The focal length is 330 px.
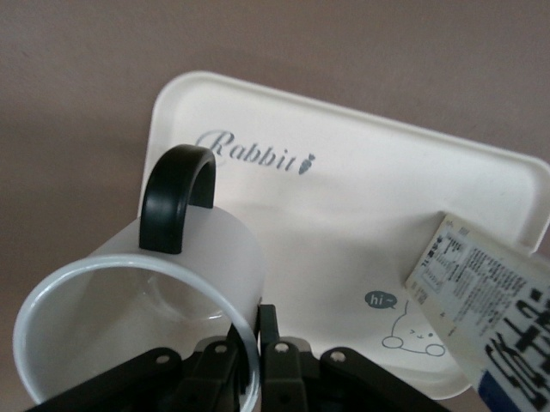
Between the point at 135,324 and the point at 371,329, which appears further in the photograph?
the point at 371,329

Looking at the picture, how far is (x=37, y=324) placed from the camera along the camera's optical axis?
134mm

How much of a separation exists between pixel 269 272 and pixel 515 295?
16.3 cm

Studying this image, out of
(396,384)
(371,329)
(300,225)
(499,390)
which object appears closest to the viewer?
(396,384)

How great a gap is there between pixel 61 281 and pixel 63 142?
0.157m

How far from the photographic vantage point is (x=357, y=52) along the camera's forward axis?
0.765 ft

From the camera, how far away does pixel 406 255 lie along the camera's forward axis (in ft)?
0.890

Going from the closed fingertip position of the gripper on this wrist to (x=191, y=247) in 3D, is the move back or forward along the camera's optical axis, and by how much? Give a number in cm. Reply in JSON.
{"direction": "back", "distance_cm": 3.0}

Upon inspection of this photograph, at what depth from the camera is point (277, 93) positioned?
0.763 ft

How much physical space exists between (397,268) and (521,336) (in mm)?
113

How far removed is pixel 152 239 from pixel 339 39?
19.1cm

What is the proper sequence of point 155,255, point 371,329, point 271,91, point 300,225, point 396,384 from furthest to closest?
point 371,329
point 300,225
point 271,91
point 155,255
point 396,384

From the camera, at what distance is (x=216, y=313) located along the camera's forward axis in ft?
0.696

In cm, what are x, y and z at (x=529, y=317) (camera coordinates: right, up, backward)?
(12.4, -5.3, -16.3)

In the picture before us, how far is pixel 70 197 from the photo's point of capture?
0.819ft

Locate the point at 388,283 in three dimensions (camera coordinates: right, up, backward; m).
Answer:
(0.093, -0.062, -0.277)

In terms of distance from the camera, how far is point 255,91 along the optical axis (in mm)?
234

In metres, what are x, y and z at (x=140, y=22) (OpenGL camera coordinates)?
(-0.092, 0.126, -0.222)

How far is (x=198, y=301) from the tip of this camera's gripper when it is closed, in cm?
6.2

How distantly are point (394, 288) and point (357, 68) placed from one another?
0.177 meters

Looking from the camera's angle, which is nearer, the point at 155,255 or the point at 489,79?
the point at 155,255

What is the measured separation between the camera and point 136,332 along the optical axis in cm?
18.7

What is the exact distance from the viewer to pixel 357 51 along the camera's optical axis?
0.765 feet

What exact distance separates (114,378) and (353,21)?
0.244m

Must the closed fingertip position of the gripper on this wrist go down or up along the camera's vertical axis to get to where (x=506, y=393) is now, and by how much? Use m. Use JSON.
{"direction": "down", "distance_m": 0.027}

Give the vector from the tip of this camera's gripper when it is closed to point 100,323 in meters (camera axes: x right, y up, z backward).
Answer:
(-0.081, 0.004, -0.006)

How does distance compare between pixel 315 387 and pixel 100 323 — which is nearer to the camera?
pixel 315 387
